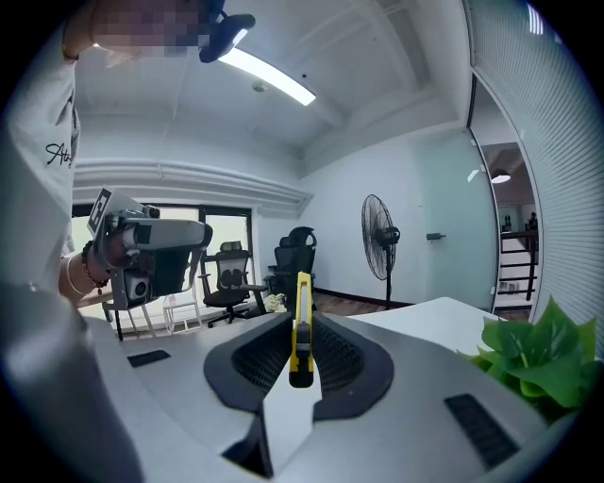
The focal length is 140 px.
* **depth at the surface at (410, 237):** 159.6 centimetres.
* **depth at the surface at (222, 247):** 199.7 centimetres.
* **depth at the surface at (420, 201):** 146.1 centimetres.
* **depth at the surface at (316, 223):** 283.6 centimetres.
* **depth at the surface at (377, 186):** 188.3 centimetres.
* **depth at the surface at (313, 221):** 288.0 centimetres.
